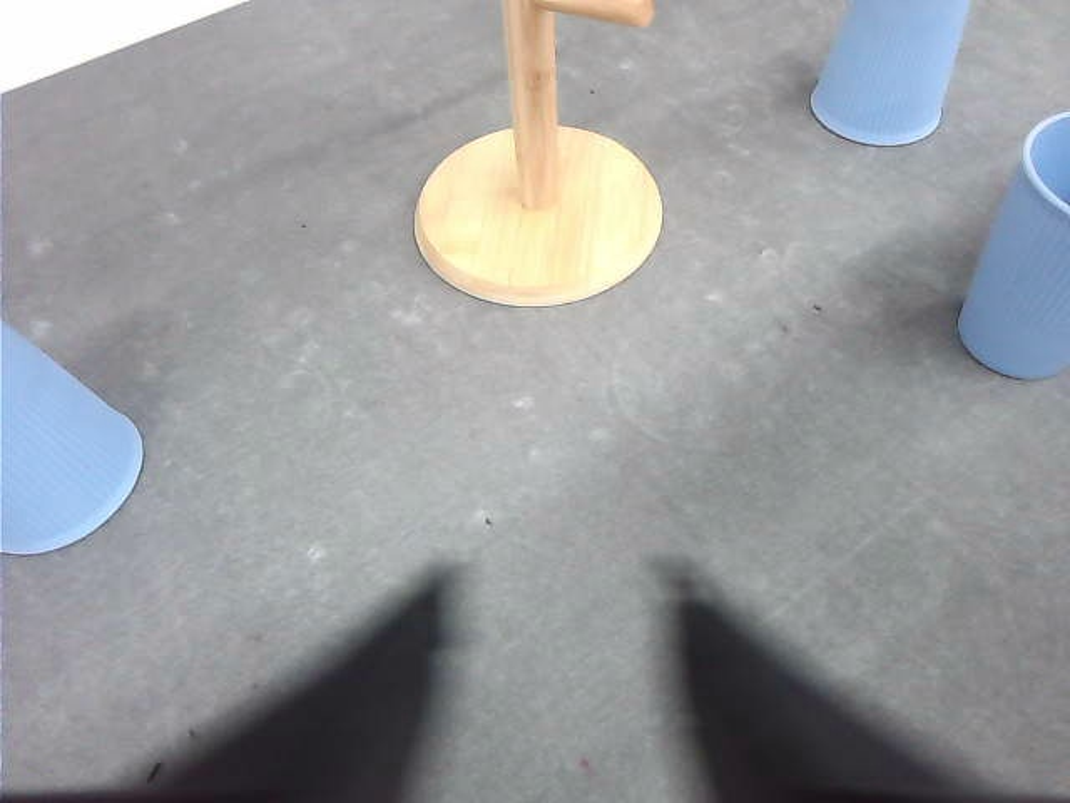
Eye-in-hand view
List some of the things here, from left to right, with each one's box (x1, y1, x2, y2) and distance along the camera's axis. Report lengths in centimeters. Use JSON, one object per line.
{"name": "blue plastic cup", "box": [0, 323, 142, 555], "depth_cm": 34.6}
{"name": "wooden mug holder", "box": [415, 0, 662, 306], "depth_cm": 45.7}
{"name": "blue plastic cup", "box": [811, 0, 970, 146], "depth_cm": 46.8}
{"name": "blue plastic cup", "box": [958, 112, 1070, 380], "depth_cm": 36.0}

